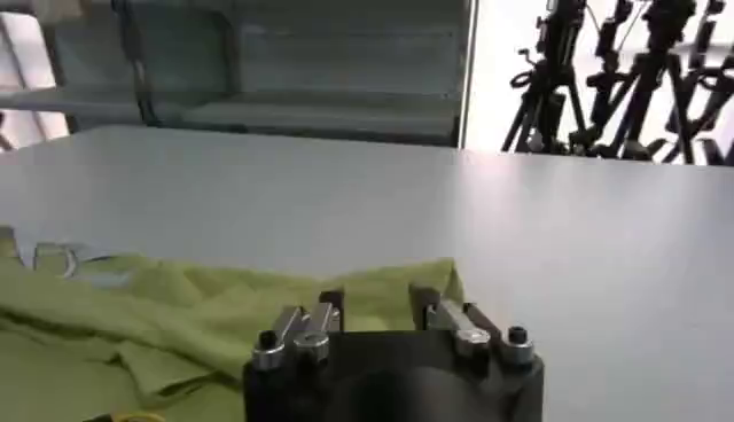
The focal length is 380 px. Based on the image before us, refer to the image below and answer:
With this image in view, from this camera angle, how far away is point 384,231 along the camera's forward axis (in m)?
0.393

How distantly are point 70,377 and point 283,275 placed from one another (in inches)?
5.96

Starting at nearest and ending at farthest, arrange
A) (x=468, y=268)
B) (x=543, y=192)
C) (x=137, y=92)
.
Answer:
(x=468, y=268) → (x=543, y=192) → (x=137, y=92)

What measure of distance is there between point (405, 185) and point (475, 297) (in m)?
0.230

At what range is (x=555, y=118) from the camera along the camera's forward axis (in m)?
0.992

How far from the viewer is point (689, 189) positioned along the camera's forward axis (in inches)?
19.05

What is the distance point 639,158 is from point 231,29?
1.482 m

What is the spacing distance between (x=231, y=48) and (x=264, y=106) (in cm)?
37.9

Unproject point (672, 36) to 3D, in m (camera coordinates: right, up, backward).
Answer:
(0.787, 0.476, -0.983)

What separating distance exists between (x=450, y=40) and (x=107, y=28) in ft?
4.800

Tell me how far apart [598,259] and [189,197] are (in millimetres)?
457

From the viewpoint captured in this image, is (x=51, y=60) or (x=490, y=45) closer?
(x=490, y=45)

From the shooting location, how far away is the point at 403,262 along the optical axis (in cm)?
34.2

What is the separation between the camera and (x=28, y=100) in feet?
4.875

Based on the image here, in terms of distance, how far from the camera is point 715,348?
25.1cm

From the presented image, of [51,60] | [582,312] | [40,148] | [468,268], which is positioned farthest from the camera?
[51,60]

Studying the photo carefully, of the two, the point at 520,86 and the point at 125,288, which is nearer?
the point at 125,288

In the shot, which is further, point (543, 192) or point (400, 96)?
point (400, 96)

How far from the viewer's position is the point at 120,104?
1368 mm

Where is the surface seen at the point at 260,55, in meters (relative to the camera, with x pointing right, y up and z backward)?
(-0.433, 0.637, -1.482)

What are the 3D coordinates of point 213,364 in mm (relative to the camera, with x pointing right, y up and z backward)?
(-94, -87, -227)

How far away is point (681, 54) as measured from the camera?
1.041m

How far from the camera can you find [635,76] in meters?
1.012
